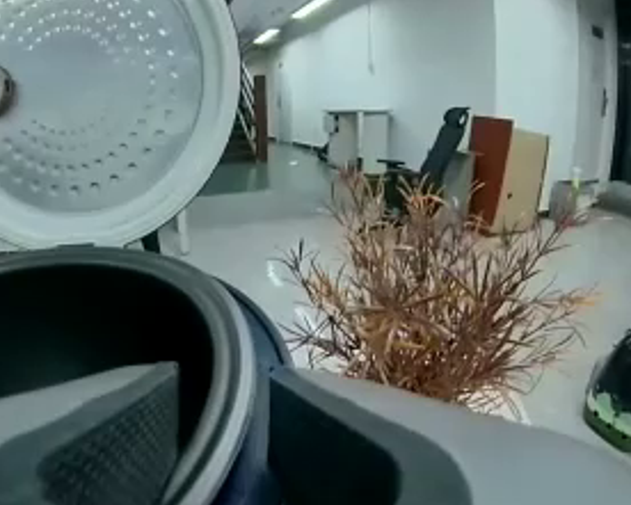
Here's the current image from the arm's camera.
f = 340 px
The estimated depth of pixel column 248, row 19 from the camera is 4.36 m.
From the lens, pixel column 538, row 179 is about 3.01 m away.
In this photo, of pixel column 49, row 174 and pixel column 190, row 245, the one closer to the camera is pixel column 49, row 174.
The actual distance between pixel column 190, row 245 and pixel column 49, row 174 is close to 2.50 m.
The camera's distance to pixel column 83, row 204 comes out to 0.22 m.
Of pixel column 417, row 90 and pixel column 21, row 163, the camera is closer to pixel column 21, row 163.
Measured in 3D, the distance from pixel column 248, row 19 to pixel column 417, row 90 is 2.86 m.
